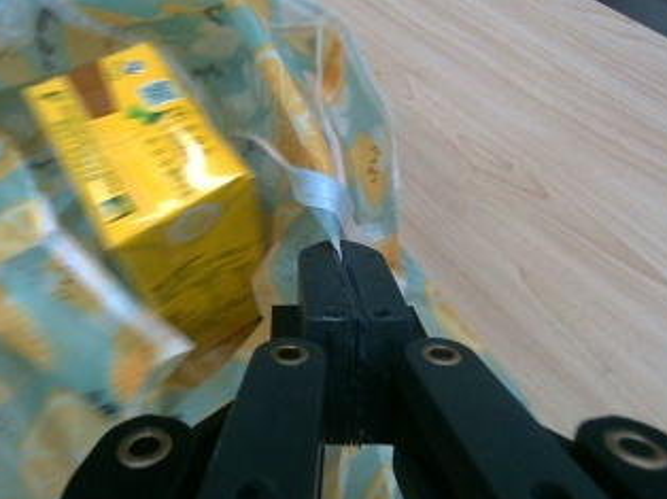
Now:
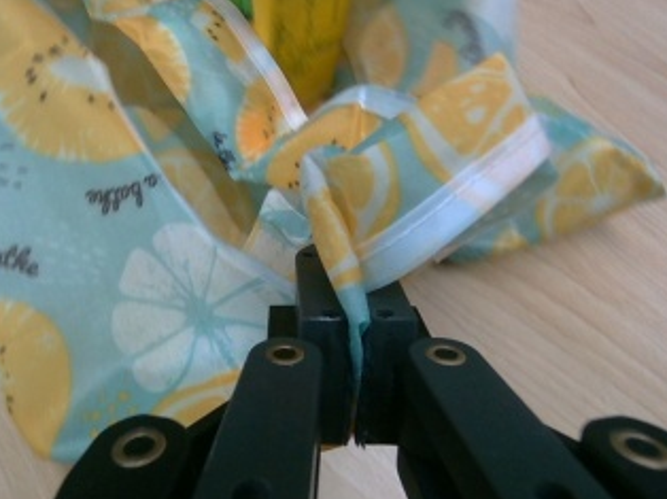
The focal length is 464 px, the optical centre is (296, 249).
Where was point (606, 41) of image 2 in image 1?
[560, 218]
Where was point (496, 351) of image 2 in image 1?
out of view
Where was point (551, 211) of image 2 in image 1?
hidden
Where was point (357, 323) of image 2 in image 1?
moved
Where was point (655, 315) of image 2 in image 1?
out of view
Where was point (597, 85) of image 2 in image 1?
[550, 275]
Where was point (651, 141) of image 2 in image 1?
[605, 343]
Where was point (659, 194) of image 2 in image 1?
hidden
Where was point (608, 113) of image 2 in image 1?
[560, 310]
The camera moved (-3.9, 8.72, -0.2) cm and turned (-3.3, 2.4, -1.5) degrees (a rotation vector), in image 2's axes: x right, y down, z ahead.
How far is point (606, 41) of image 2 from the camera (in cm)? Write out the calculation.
In image 1: (560, 218)
Lens distortion: small
Corrected for the turn = (560, 218) rotated by (3.3, -2.4, 1.5) degrees = (537, 199)
Shift in y = 199 - 41 = 158 px
Pixels from centre = 199 - 249 = -50 px
Depth = (focal length * move down - pixels from centre * move ahead) / shift = (464 * 8.72 - (-50) * (-0.2)) / 158 = (4046.08 - 10) / 158 = 4036.08 / 158 = 25.5 cm
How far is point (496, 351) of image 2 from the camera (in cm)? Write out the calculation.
In image 1: out of view, so can't triangulate
Estimated depth ~ 17.0 cm
